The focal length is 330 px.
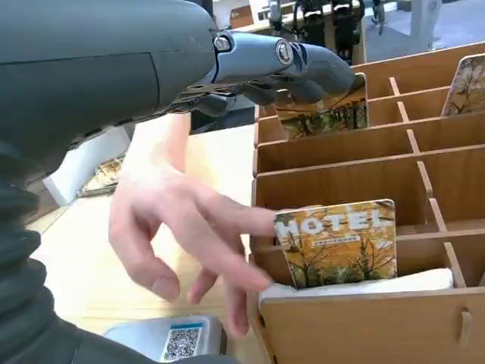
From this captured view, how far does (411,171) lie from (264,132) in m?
0.103

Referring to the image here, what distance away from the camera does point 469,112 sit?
0.614 feet

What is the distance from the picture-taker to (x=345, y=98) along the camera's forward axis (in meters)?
0.186

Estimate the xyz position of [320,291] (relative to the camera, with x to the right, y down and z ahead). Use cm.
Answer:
(3.8, 5.4, 15.7)

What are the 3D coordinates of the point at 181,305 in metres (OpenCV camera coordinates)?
(-0.048, 0.098, 0.261)

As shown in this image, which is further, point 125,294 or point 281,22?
point 281,22

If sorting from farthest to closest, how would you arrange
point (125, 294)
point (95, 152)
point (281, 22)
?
point (281, 22)
point (95, 152)
point (125, 294)

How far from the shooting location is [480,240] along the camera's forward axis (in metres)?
0.148

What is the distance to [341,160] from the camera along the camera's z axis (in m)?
0.215

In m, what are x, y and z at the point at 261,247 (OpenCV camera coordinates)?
(0.010, 0.036, 0.179)

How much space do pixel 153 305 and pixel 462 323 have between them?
218mm

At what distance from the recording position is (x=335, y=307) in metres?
0.151

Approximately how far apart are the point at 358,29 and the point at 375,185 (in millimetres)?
2142

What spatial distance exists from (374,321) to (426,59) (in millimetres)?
178

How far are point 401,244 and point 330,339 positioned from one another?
0.202 ft

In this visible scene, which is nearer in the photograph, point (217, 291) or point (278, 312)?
point (278, 312)

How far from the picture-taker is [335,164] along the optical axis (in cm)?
19.5

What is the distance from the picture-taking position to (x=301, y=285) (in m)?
0.169

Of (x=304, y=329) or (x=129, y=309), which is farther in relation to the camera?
(x=129, y=309)

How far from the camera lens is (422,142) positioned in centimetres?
19.8

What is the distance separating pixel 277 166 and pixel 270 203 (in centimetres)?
2.6

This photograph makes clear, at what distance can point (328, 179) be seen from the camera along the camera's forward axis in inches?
7.86

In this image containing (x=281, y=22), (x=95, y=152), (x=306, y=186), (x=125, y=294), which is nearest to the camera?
(x=306, y=186)
